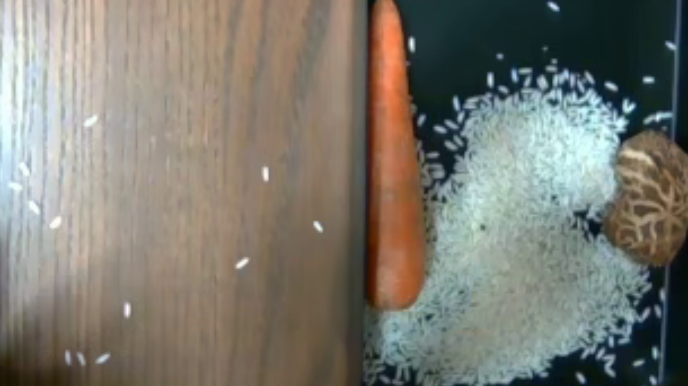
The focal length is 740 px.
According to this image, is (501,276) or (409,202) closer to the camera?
(409,202)

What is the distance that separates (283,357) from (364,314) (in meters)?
0.042

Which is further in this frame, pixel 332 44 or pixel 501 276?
pixel 501 276

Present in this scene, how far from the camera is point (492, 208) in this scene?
350 mm

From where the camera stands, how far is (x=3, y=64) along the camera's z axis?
28.7 centimetres

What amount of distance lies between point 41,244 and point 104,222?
0.027 meters

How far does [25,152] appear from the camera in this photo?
0.294m

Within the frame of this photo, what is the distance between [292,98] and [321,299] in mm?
92

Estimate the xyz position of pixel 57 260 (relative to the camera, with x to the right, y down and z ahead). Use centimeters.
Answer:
(-12.1, 2.8, 30.3)

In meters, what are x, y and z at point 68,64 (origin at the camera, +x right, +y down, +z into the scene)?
(-0.114, -0.053, 0.294)

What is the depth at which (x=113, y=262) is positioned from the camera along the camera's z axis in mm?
310

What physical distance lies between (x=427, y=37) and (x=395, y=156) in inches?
2.37

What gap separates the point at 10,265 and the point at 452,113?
0.204 meters

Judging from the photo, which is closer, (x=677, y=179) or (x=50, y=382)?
(x=50, y=382)

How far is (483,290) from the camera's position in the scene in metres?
0.354

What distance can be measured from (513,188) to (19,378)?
0.236m

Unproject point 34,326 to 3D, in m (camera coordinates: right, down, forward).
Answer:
(-0.131, 0.056, 0.304)

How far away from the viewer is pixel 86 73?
11.67 inches

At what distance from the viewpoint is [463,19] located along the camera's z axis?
0.336 meters

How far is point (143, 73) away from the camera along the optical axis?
0.303m

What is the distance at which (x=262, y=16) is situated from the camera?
314 mm
